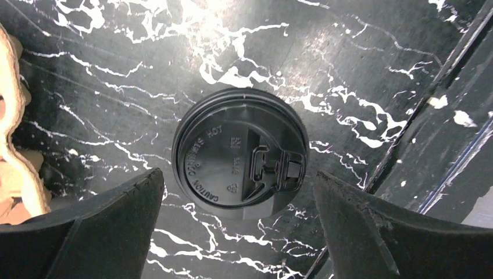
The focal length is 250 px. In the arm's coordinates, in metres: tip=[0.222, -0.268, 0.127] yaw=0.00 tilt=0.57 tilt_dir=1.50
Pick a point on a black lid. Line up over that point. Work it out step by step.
Black lid: at (240, 142)
Going straight down, the gripper lands at: (237, 168)
Offset right in the image ≈ 0.001 m
Offset up in the image ≈ 0.016 m
Image right, in the arm's axes = (cos(yaw), sin(yaw)) = (cos(0.00), sin(0.00)) = (1.000, 0.000)
Image up, in the arm's axes = (-sin(yaw), cos(yaw)) = (0.000, 1.000)
Move = offset right × image right + offset up × image up = 0.001 × (1.000, 0.000) + 0.016 × (0.000, 1.000) = (0.001, 0.016) m
Goal = tip + move = (0.222, -0.268) + (0.001, 0.016) = (0.223, -0.252) m
Length of the move = √(0.001² + 0.016²) = 0.016 m
Lined up before moving (within 0.02 m)? 0.016 < 0.02, so yes
